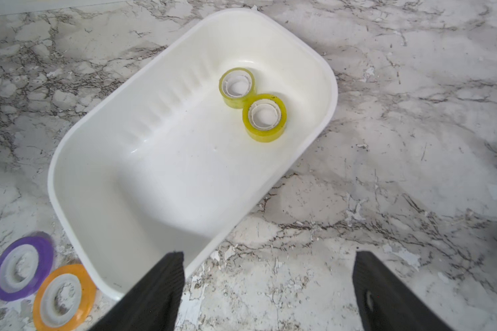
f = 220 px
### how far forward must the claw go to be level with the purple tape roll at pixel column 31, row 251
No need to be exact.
~9cm

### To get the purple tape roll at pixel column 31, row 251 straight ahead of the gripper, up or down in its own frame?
Down

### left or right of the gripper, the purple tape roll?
Left

